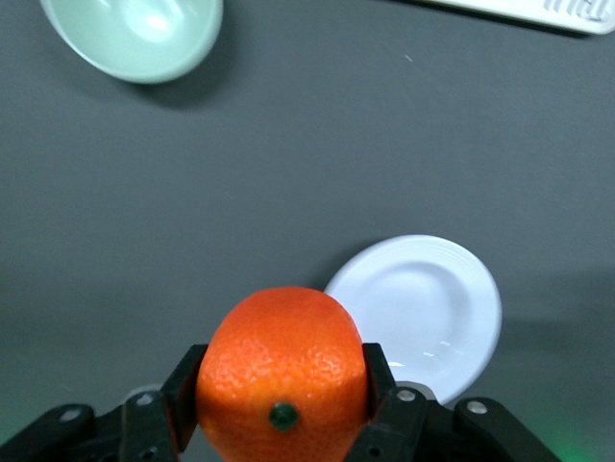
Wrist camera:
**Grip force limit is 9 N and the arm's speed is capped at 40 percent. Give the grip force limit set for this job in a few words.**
9 N

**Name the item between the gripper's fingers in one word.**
Orange

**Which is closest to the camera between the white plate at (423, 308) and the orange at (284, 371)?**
The orange.

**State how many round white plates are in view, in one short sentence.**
There is one round white plate.

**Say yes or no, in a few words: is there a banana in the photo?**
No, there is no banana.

